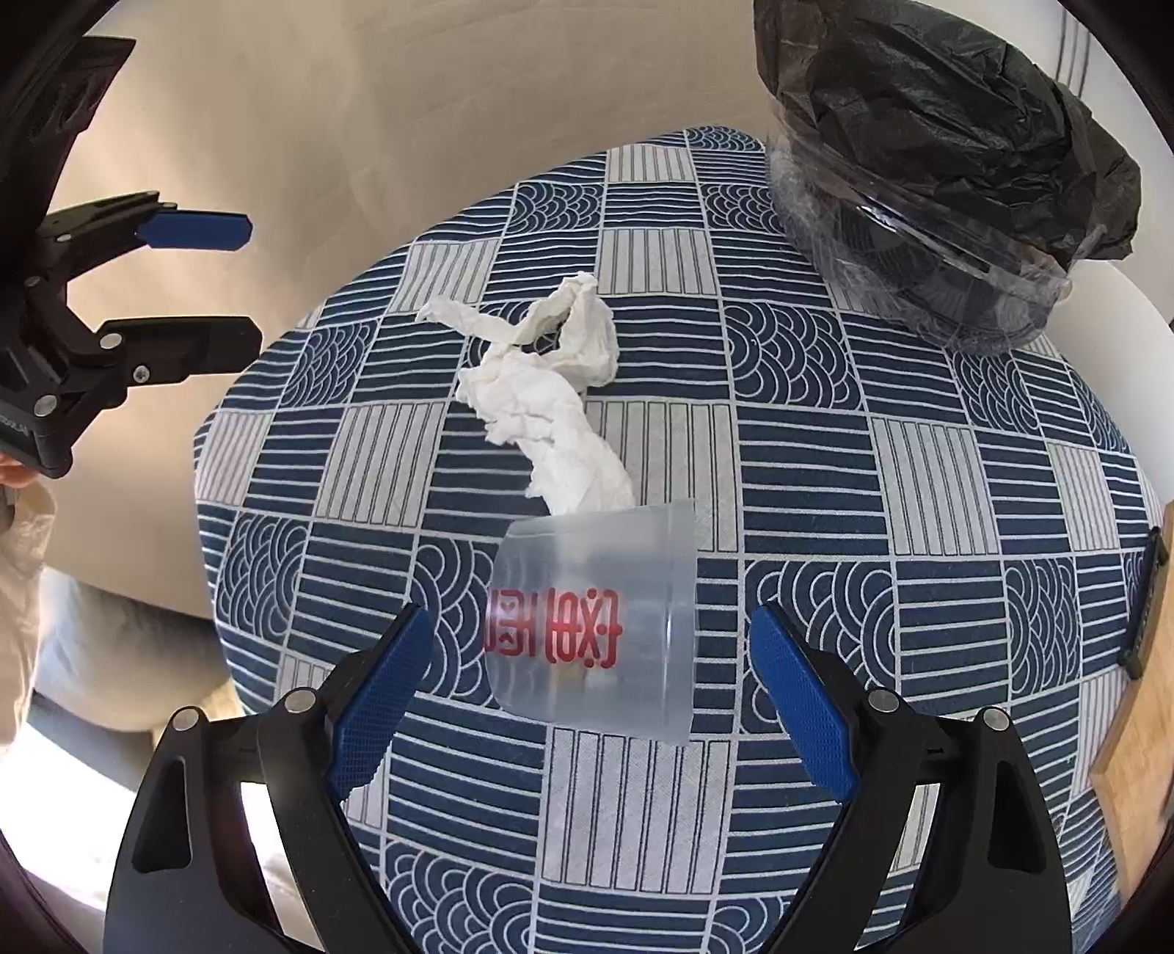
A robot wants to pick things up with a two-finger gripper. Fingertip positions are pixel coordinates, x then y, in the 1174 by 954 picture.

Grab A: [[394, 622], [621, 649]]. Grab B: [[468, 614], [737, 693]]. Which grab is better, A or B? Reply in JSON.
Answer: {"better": "B", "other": "finger_hits_object"}

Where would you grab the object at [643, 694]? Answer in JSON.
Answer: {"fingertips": [[478, 621], [724, 628]]}

